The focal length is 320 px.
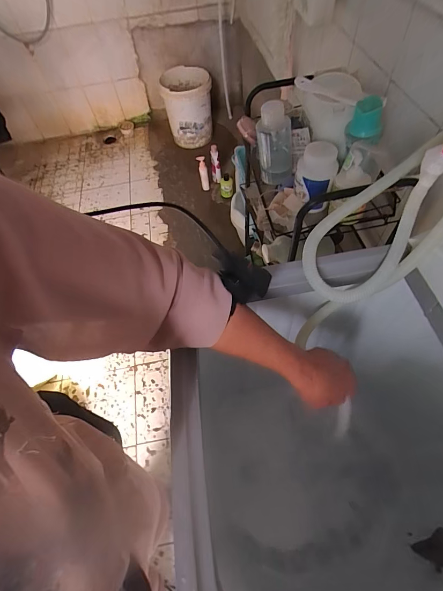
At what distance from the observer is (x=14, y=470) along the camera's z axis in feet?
0.464

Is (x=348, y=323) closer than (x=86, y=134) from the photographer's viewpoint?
Yes

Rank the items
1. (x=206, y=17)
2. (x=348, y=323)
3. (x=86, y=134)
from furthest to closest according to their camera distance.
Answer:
(x=86, y=134)
(x=206, y=17)
(x=348, y=323)

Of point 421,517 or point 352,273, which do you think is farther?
point 421,517

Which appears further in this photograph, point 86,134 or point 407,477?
point 86,134

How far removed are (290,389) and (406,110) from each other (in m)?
0.682

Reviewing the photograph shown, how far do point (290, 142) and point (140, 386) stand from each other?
96.3 centimetres

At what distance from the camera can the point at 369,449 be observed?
750 millimetres

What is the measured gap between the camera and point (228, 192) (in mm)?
1632

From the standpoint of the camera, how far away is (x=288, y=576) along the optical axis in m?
0.632

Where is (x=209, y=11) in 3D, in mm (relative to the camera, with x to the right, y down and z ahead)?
(-60, -1412, 1582)

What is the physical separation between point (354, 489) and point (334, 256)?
587 millimetres

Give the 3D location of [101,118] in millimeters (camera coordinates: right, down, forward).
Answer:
(-701, -1036, 1860)

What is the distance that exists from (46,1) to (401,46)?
1415 mm

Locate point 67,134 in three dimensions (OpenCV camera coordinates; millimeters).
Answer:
(-889, -926, 1835)

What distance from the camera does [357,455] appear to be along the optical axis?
0.752 meters

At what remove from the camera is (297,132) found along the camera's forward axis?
674 millimetres

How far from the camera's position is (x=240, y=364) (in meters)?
0.866

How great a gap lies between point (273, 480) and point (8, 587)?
0.706 m

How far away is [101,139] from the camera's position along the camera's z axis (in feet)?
6.191

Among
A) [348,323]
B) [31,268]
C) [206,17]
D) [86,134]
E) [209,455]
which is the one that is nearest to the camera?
[31,268]

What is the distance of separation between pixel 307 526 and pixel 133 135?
2.055 m

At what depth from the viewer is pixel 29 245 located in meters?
0.167
